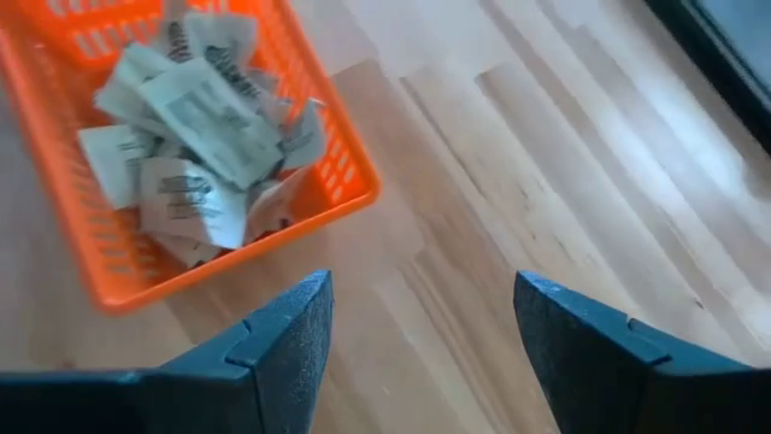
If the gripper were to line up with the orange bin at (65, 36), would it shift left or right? Left
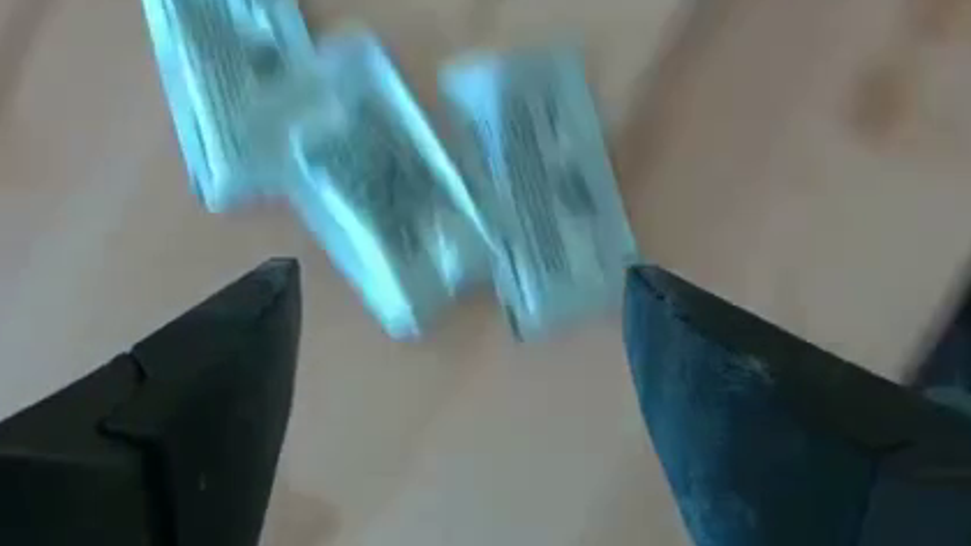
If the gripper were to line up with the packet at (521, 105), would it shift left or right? Right
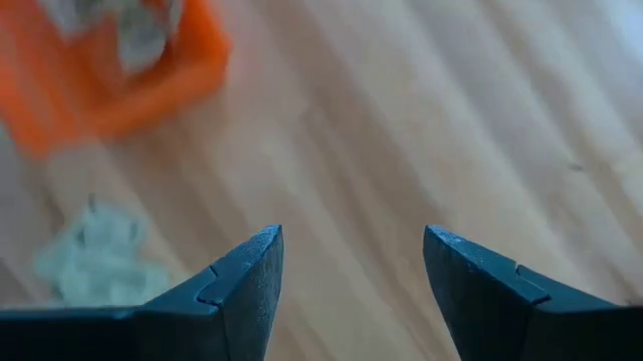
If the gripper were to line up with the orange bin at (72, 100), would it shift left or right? Left
